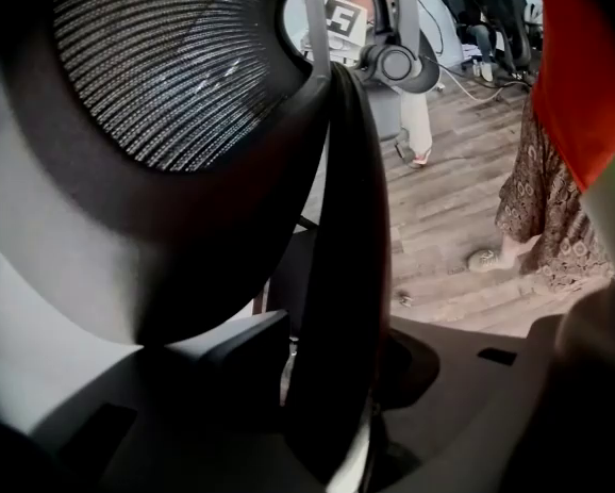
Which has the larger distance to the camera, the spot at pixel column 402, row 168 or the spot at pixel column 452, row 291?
spot at pixel column 402, row 168
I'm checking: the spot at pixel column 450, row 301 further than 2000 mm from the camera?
no
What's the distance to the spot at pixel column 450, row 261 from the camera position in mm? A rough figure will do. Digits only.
686
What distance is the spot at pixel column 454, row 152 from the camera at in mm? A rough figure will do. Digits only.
779
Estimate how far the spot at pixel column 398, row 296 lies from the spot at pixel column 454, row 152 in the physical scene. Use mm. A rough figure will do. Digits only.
1101
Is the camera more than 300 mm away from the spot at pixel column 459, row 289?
yes
